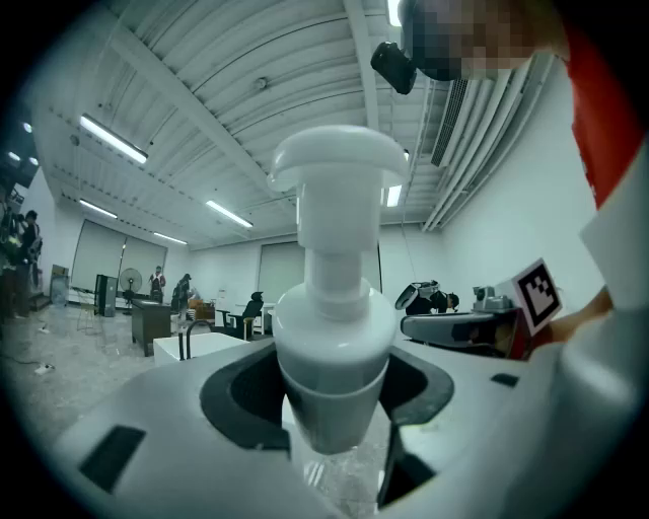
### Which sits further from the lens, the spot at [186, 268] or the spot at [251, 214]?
spot at [186, 268]

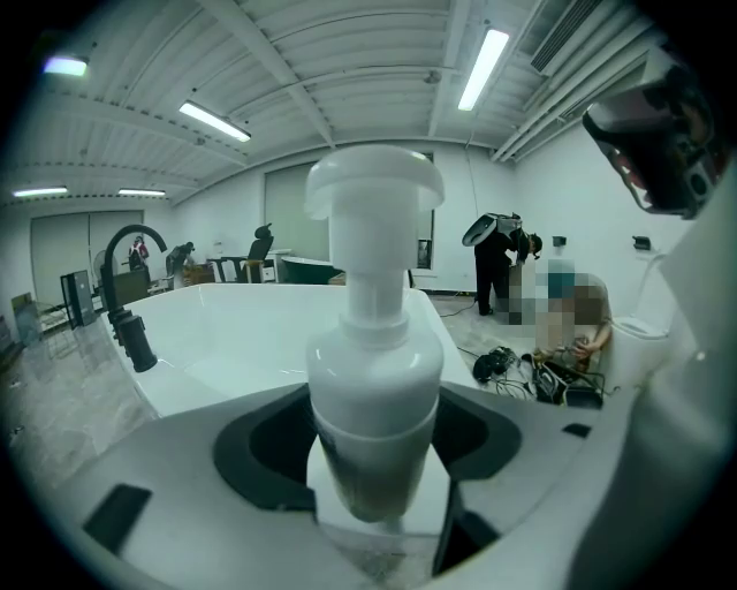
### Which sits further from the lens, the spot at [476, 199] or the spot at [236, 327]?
spot at [476, 199]

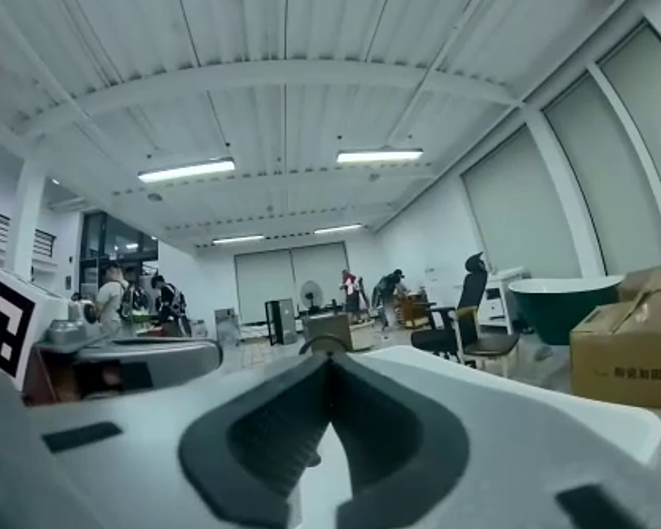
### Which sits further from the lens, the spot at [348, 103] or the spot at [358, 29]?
spot at [348, 103]

